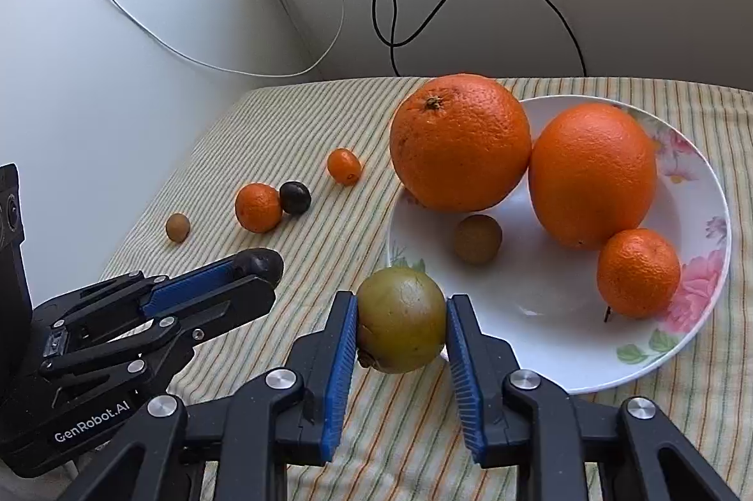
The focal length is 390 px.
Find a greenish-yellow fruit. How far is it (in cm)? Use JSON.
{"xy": [402, 318], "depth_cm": 11.2}
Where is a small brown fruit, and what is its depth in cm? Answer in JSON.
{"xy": [477, 238], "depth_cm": 19.8}
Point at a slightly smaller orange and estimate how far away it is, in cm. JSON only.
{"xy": [592, 174], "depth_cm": 15.1}
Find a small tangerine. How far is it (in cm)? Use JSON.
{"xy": [638, 273], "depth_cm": 13.1}
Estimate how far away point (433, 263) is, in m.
0.20
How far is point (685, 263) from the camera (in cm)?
14.5
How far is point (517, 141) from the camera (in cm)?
17.7
